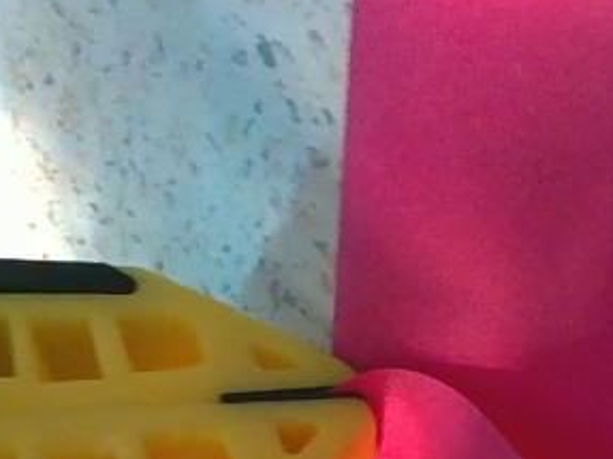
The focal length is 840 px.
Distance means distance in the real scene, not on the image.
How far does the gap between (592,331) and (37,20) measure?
12.7 centimetres

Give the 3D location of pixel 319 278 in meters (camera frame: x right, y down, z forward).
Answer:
(0.002, 0.007, 0.123)

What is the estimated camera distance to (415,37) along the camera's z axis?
3.94 inches

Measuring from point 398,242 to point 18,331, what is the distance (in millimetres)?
49

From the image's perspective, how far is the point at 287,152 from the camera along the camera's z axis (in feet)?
0.401

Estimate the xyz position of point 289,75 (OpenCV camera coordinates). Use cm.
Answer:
(-0.2, -2.1, 11.8)

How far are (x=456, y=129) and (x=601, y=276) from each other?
0.024m

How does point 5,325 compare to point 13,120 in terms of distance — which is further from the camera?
point 13,120

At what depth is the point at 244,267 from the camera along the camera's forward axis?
0.446ft

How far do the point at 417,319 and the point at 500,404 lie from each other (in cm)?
1.6

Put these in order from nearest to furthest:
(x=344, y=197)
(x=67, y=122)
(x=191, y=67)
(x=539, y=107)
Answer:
(x=539, y=107) → (x=344, y=197) → (x=191, y=67) → (x=67, y=122)

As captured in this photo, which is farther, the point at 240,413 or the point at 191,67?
the point at 191,67

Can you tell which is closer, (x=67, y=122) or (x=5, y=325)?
(x=5, y=325)

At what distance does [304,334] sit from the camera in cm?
12.8

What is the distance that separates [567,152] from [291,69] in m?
0.044

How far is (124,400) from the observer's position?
10.1 cm

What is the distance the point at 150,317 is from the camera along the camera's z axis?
11.3 cm

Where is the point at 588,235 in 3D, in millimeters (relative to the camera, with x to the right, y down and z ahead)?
(30, 1, 87)

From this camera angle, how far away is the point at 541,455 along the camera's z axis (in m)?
0.097

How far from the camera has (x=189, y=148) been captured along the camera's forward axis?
5.52 inches

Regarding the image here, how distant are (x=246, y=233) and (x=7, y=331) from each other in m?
0.041

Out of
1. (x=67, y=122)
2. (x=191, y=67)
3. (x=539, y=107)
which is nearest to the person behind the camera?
(x=539, y=107)

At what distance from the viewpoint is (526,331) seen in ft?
0.312
